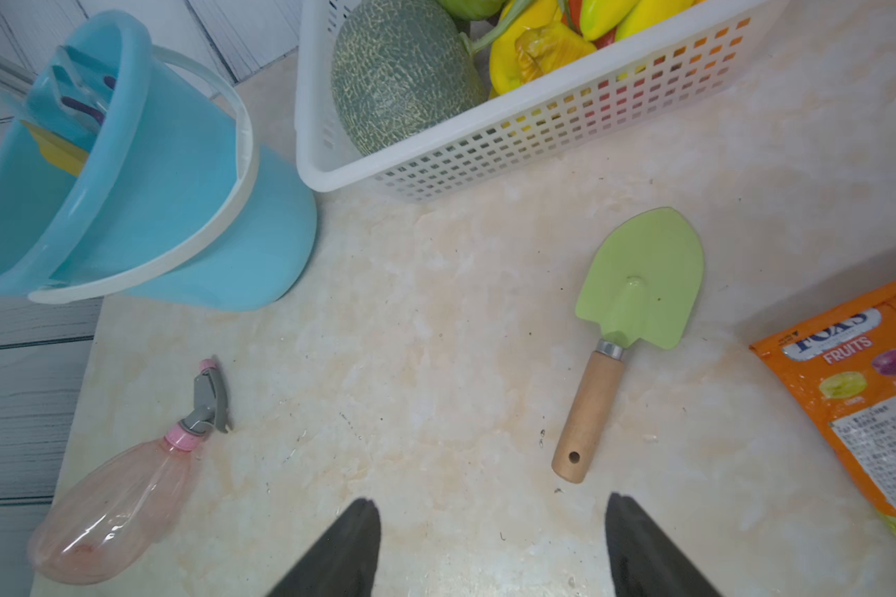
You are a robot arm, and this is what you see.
[request] left or right for the orange snack packet at 889,369
[reply] Right.
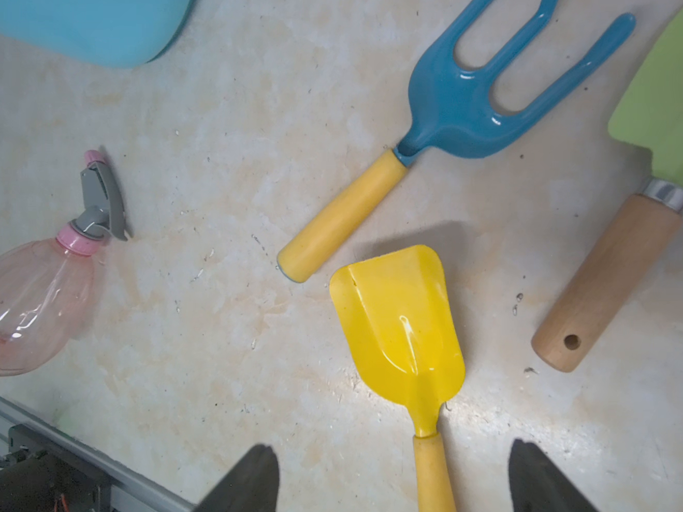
[request] left or right for the blue fork at 458,124
[reply] Right.
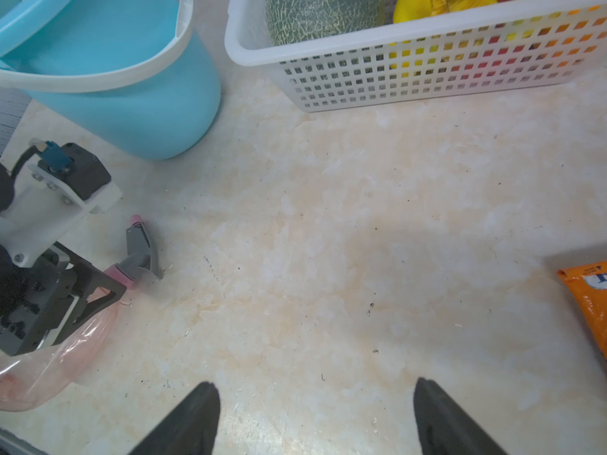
[request] left or right for the basket at 525,42
[reply] Right.
